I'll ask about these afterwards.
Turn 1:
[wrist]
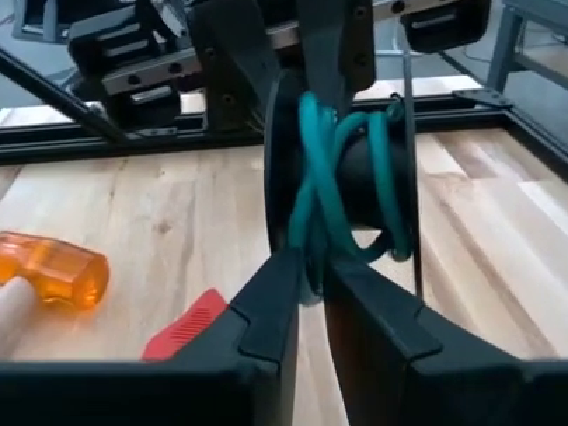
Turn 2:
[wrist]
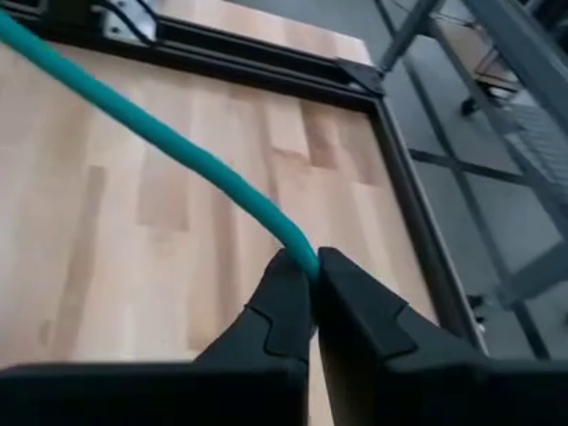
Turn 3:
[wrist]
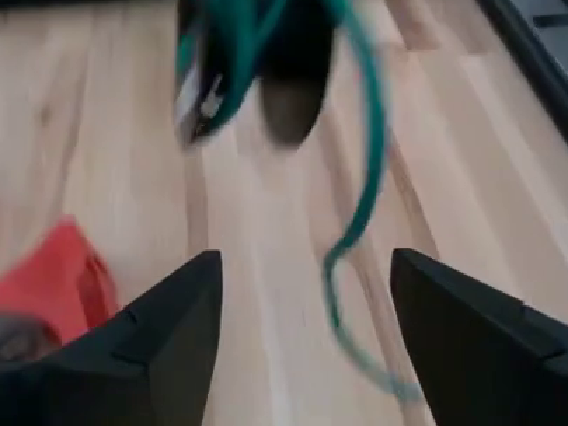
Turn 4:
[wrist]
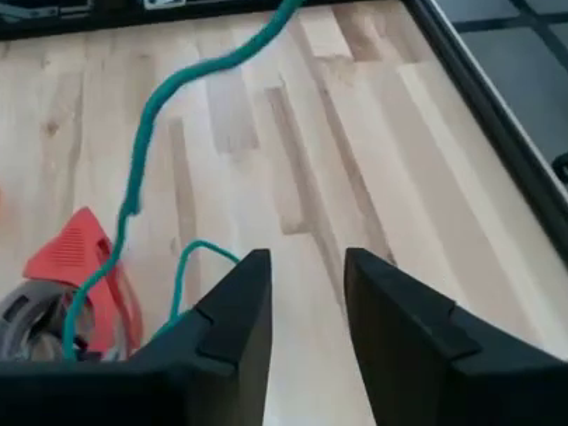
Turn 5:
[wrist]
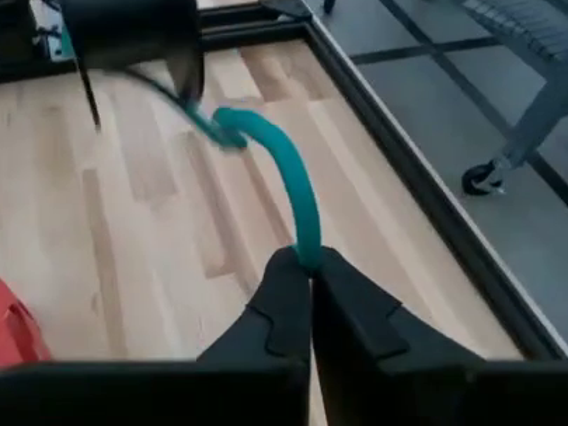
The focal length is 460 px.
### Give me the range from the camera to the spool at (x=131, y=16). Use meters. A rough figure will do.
0.13 meters.

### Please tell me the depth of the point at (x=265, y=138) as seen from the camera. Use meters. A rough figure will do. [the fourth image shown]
0.46 meters.

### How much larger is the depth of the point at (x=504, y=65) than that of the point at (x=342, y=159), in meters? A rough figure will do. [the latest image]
1.56 meters.

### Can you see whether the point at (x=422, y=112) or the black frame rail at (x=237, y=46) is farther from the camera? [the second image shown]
The point at (x=422, y=112).

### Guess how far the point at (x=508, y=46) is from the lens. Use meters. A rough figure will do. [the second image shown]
1.41 meters.

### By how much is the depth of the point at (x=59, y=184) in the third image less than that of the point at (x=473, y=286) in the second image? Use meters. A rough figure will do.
1.31 meters.

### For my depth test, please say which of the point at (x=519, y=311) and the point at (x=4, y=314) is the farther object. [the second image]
The point at (x=519, y=311).

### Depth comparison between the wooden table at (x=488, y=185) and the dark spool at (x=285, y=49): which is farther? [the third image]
The wooden table.

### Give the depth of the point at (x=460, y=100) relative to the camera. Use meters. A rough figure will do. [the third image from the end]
0.41 meters.

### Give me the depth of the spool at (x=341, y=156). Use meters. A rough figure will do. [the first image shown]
0.12 meters.

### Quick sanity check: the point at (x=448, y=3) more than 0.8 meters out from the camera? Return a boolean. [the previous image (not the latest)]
True

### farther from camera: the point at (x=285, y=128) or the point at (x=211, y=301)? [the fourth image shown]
The point at (x=285, y=128).

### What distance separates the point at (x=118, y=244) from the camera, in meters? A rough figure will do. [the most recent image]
0.41 meters.

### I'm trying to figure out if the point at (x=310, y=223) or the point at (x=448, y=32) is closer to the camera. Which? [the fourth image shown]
The point at (x=310, y=223).

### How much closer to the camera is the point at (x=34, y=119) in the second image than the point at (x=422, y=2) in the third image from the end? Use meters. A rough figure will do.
0.09 meters.

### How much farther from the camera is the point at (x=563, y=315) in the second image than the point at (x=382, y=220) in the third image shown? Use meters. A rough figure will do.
1.40 meters.

